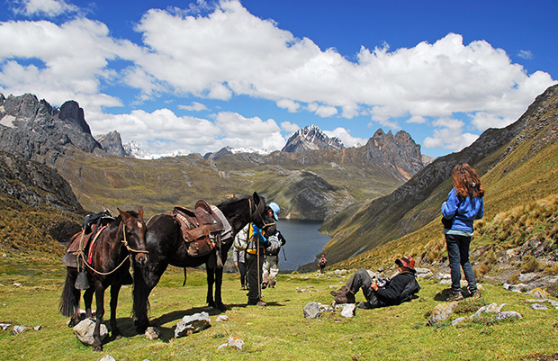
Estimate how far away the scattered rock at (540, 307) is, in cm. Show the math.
Edges: (530, 306), (548, 307)
True span: about 41.5 cm
Span in pixels = sqrt((548 - 530)^2 + (307 - 306)^2) = 18 px
Focal length: about 340 px
Distance from the camera = focal length * true span / span in pixels = 340 * 41.5 / 18 = 783.9 cm
